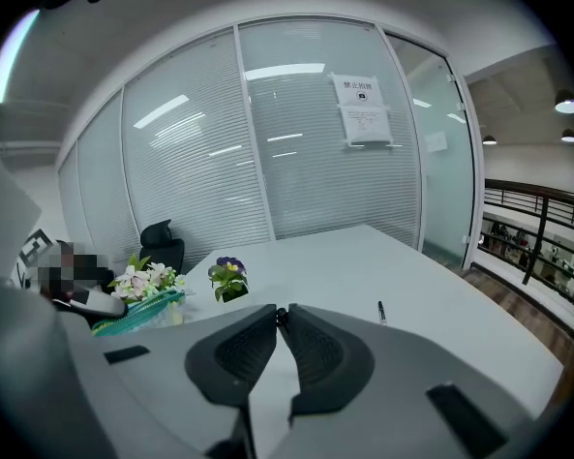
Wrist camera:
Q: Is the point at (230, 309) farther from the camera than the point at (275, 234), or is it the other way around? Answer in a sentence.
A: Looking at the point at (230, 309) and the point at (275, 234), the one further back is the point at (275, 234).
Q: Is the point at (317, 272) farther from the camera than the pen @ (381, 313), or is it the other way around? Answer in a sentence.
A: Looking at the point at (317, 272) and the pen @ (381, 313), the one further back is the point at (317, 272).
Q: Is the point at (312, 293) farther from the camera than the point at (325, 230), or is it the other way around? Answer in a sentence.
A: Looking at the point at (312, 293) and the point at (325, 230), the one further back is the point at (325, 230).
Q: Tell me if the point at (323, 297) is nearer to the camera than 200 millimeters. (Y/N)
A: N.
